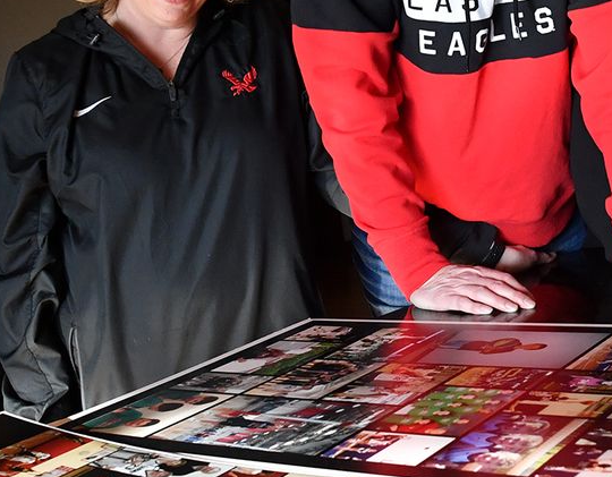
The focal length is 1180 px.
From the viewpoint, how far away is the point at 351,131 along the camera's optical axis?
5.11 feet

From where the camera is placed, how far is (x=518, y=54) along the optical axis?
5.24 ft

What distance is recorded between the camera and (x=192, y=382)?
1112mm

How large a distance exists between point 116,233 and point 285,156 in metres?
0.28

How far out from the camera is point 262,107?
179cm

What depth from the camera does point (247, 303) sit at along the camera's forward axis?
175 cm

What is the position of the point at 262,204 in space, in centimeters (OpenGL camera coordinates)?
(-6, 5, -176)

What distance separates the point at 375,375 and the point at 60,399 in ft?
2.92

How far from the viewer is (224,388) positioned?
3.53 feet

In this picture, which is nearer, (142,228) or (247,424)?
(247,424)

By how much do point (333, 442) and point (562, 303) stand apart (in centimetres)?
53

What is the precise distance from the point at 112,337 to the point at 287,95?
0.45 m

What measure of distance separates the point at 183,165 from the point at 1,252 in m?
0.30

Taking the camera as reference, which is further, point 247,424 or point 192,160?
point 192,160

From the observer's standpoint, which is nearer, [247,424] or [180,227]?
[247,424]

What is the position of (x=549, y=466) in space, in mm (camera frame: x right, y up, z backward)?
(156, -146, -754)

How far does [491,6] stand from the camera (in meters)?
1.56

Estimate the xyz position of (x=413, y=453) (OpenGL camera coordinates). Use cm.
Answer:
(7, -15, -81)

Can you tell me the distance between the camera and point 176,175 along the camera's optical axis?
1730 mm

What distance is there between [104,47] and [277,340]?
70 centimetres

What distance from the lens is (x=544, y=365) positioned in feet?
3.30

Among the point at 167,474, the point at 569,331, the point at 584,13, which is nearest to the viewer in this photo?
the point at 167,474

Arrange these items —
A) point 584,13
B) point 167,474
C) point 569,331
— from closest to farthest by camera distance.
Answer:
point 167,474 < point 569,331 < point 584,13
